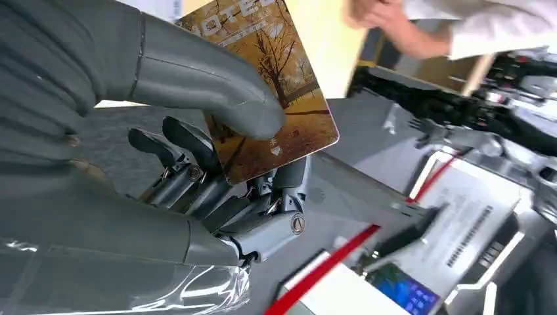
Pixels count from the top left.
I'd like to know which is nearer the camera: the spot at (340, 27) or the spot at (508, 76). the spot at (340, 27)
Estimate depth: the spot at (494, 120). 1.65 metres
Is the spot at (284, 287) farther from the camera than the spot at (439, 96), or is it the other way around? the spot at (284, 287)
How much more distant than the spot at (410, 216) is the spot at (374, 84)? 0.95 metres
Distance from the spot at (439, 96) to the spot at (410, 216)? 1.08 metres
